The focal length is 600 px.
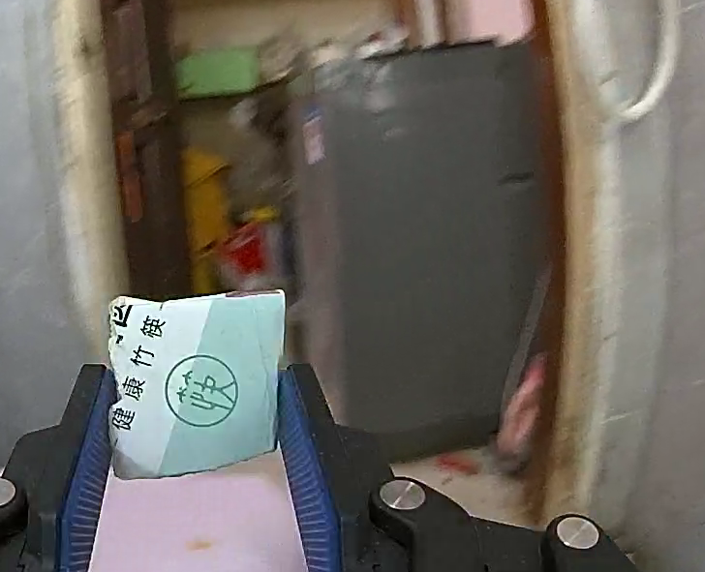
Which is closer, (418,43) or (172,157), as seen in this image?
(172,157)

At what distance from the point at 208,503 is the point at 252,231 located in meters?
1.395

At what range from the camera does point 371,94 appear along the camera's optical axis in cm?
108.4

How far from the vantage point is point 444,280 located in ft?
3.921

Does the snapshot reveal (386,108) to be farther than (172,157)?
No

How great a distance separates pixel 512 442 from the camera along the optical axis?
1.227 meters

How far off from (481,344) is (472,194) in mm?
311

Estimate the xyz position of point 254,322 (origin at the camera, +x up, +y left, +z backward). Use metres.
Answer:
(-0.008, 0.020, -0.122)

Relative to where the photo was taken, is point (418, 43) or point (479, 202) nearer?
point (479, 202)

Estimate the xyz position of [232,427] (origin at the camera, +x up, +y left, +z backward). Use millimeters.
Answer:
(-28, 23, -114)

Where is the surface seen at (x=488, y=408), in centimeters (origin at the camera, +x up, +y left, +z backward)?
(-27.1, -31.2, -129.1)

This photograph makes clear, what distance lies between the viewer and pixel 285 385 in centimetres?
11.7

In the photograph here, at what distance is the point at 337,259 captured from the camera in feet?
3.807

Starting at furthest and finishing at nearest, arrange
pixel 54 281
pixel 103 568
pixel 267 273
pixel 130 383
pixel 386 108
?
1. pixel 267 273
2. pixel 386 108
3. pixel 54 281
4. pixel 103 568
5. pixel 130 383

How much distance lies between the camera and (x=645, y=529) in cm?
86.9

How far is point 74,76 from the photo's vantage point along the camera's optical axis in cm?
67.4

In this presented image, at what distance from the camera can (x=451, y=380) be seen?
125.5 centimetres

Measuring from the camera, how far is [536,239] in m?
1.214

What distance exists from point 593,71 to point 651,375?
18.96 inches

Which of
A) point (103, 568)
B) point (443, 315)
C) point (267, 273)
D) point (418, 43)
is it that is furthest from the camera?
point (418, 43)

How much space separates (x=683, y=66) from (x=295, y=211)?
109.5 centimetres

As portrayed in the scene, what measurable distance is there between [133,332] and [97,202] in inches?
27.15

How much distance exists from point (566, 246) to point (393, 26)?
1341 mm
